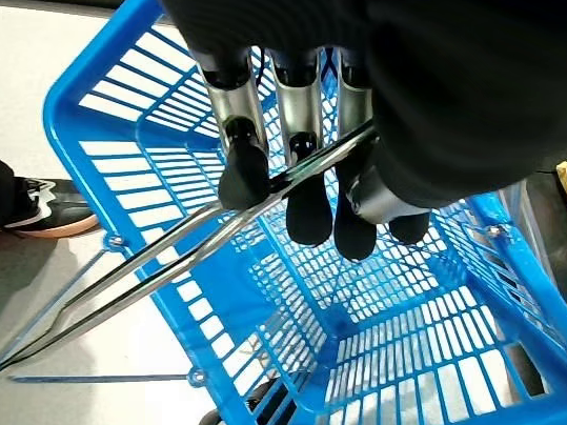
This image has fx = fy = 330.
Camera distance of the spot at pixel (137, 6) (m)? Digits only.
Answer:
0.235
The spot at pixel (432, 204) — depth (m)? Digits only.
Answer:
0.083
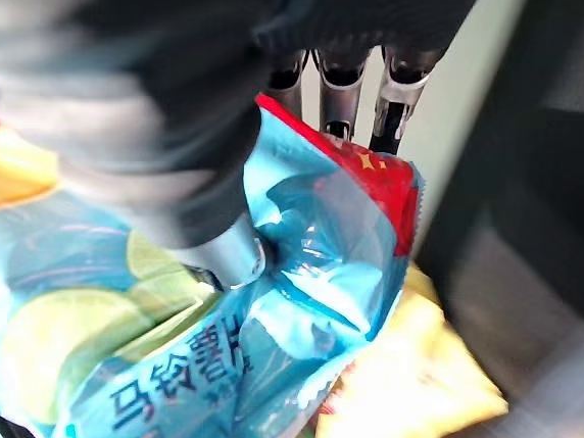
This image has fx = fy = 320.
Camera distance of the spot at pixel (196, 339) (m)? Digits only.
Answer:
0.093
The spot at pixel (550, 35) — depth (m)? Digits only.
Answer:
0.214
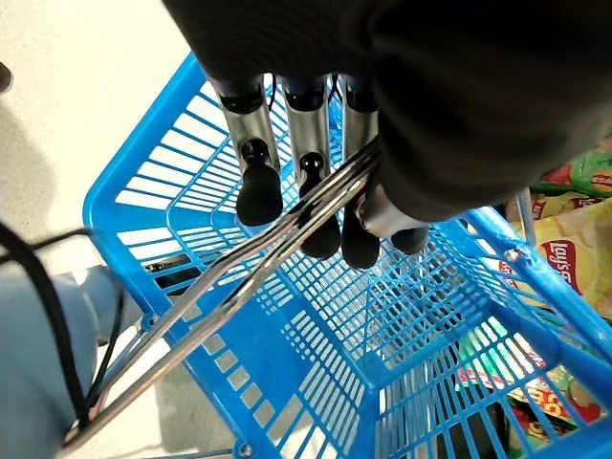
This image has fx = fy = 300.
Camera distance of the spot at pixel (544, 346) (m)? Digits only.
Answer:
0.270
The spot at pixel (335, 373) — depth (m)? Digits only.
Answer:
0.395
